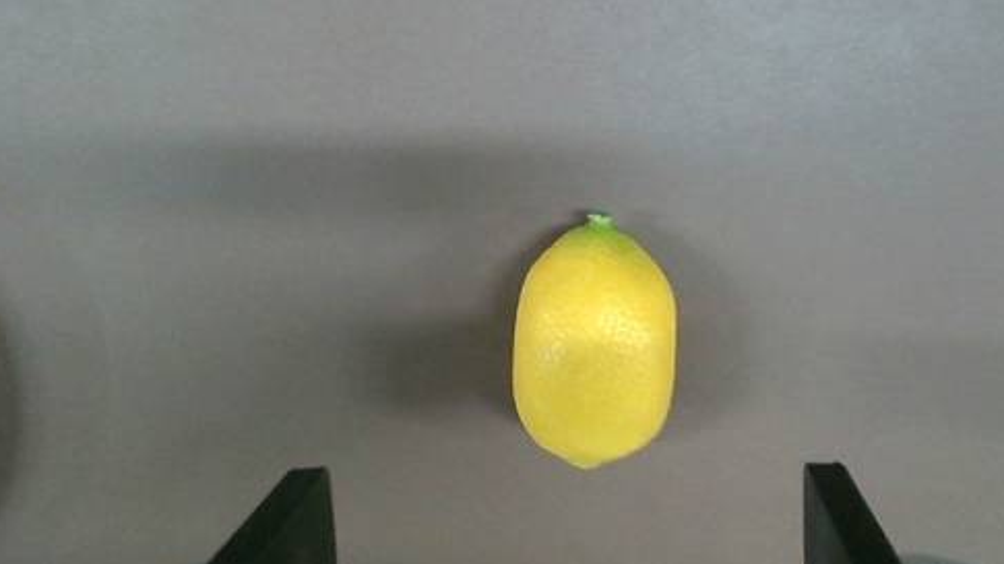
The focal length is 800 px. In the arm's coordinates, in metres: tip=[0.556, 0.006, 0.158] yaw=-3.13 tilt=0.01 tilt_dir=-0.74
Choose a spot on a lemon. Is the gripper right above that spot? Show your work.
Lemon: pixel (598, 310)
Spot straight below the gripper: (589, 334)
Error right in the image ≈ 0.002 m
Error up in the image ≈ 0.007 m
Image right, in the arm's axes = (cos(yaw), sin(yaw)) = (cos(-3.13), sin(-3.13)) = (-1.000, -0.012)
Image up, in the arm's axes = (-sin(yaw), cos(yaw)) = (0.012, -1.000)
Move = error right × image right + error up × image up = 0.002 × (-1.000, -0.012) + 0.007 × (0.012, -1.000) = (-0.002, -0.007) m
New position = tip + move = (0.556, 0.006) + (-0.002, -0.007) = (0.554, -0.001) m
Length of the move = √((-0.002)² + (-0.007)²) = 0.007 m
Lined up (within 0.02 m)? 0.007 < 0.02, so yes
